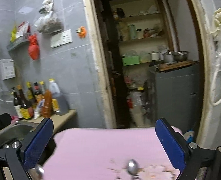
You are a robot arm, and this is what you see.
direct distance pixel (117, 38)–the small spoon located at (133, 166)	149.5 cm
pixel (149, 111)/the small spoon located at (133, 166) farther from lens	Pixel (149, 111)
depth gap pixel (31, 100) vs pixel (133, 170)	50.0 cm
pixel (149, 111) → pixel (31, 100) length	149.0 cm
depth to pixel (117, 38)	150.1 cm
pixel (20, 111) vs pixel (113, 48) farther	Pixel (113, 48)
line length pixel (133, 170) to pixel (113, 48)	144.0 cm
